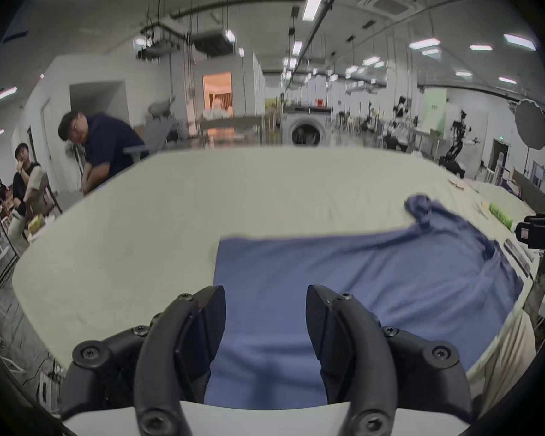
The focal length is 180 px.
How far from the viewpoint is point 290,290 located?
240 mm

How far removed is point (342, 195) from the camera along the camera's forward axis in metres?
0.471

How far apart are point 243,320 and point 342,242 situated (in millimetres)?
221

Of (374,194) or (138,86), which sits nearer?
(374,194)

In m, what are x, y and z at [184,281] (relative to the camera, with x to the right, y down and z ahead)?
(-0.133, 0.099, 0.243)

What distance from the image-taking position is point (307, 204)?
43.5 cm

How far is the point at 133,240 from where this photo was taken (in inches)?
12.15

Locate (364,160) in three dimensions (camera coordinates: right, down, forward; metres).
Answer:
(0.463, -0.282, 0.787)

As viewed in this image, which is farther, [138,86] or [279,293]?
[138,86]

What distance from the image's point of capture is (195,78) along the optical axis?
504.9cm

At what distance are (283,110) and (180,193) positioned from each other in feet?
5.895

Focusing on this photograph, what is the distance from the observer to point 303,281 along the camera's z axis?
0.825 feet

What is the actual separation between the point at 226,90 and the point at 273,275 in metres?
7.439

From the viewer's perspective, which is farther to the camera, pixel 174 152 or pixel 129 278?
pixel 174 152

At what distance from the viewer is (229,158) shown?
0.807 m

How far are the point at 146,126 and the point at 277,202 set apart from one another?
1814mm

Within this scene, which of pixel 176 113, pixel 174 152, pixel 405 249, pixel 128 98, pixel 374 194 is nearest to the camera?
pixel 405 249

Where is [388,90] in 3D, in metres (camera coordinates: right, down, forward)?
(4.564, -4.801, 4.750)

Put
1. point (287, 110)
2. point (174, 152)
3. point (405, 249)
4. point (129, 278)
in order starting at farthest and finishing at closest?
point (287, 110), point (174, 152), point (405, 249), point (129, 278)

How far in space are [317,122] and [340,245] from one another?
1984 mm

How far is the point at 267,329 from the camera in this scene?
192 mm

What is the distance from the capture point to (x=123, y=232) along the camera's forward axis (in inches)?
12.90

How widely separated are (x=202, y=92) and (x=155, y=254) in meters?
7.476
